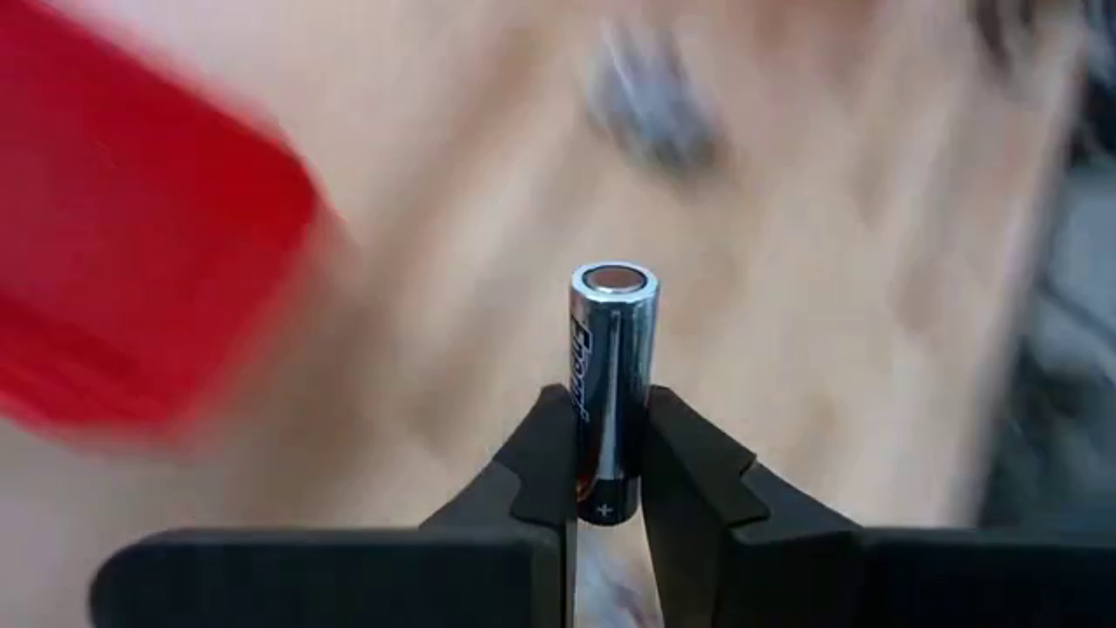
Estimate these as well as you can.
Along its longest axis, the silvery Energizer battery measures 4 centimetres.
Measured from the camera, the silvery Energizer battery is 9 centimetres away.
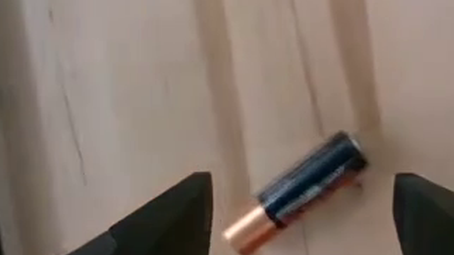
Along its longest axis, the battery measures 5 centimetres.
Measured from the camera, the battery is 14 centimetres away.
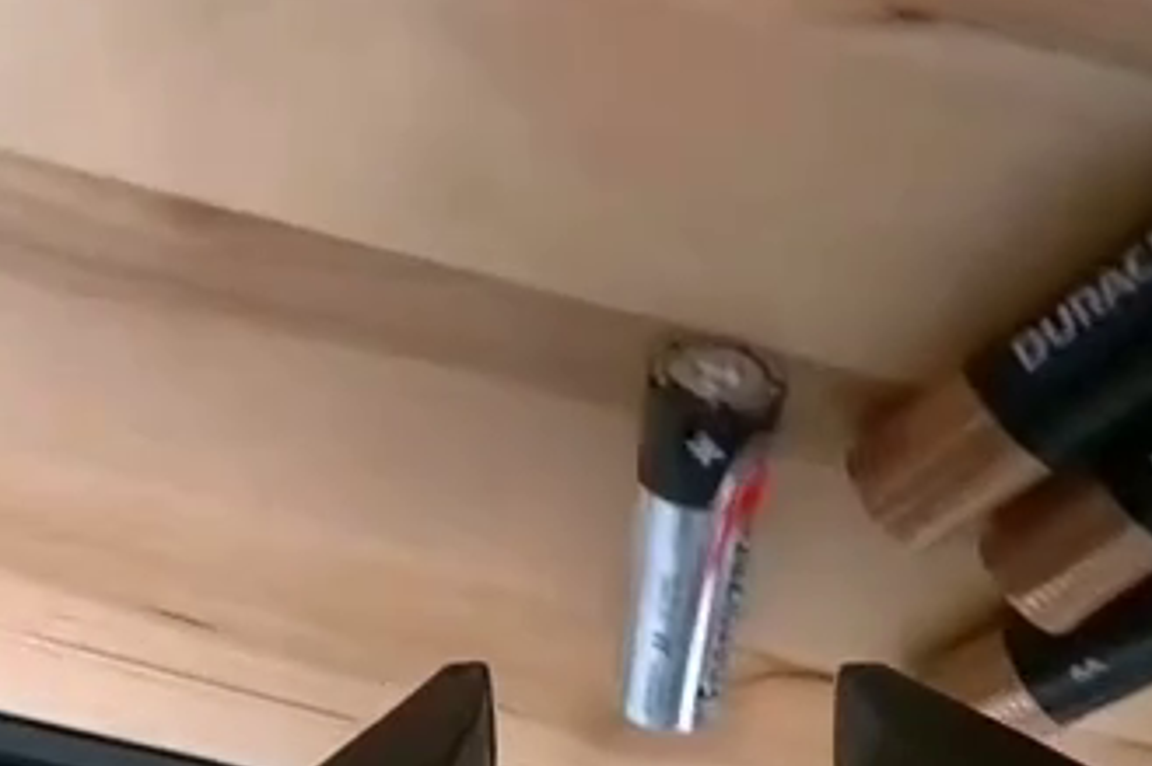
Measured from the camera, the silvery Energizer battery is 12 centimetres away.
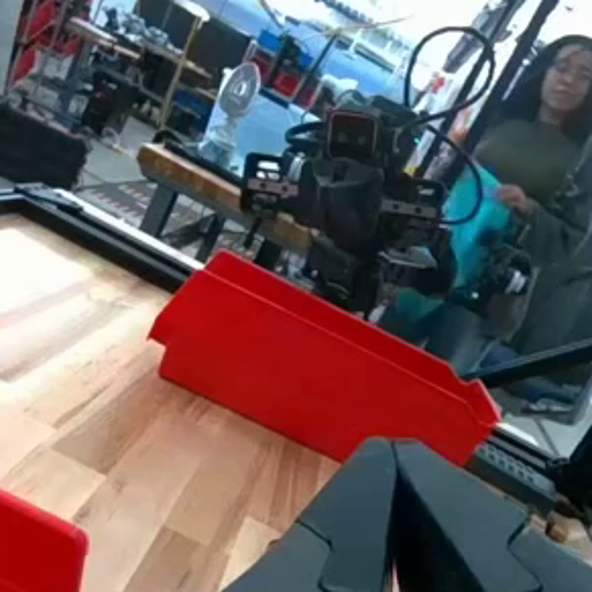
Measured from the camera, the red plastic tray near 273,352 is 54 centimetres away.
